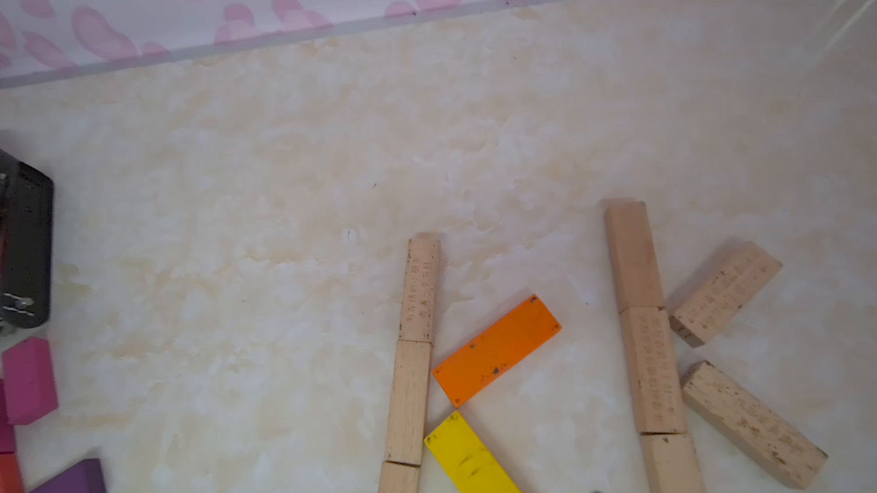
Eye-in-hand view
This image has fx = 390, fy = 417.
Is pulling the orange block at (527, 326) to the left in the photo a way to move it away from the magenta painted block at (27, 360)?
No.
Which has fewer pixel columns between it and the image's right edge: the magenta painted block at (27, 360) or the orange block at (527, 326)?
The orange block.
